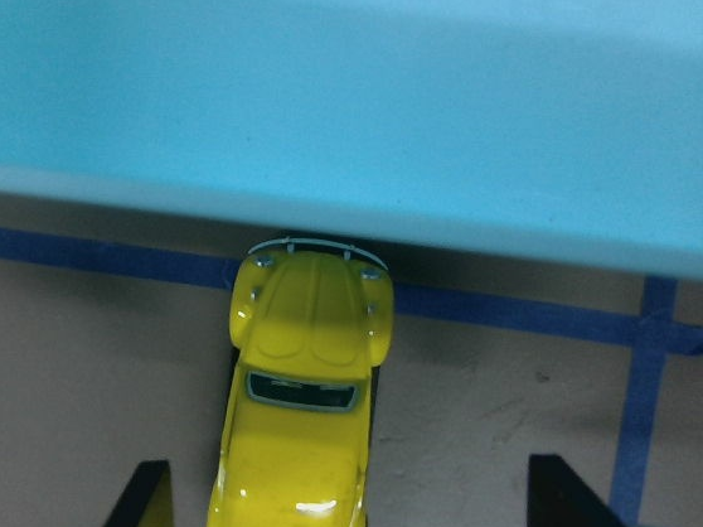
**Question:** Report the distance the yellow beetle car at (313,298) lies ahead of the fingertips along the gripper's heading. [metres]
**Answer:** 0.01 metres or so.

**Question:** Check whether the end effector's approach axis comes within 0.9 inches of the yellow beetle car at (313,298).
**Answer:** No.

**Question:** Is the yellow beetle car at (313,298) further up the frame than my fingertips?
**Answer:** Yes.

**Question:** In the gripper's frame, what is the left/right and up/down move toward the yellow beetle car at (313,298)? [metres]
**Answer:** The gripper should go 0.01 metres to the left and 0.05 metres up.

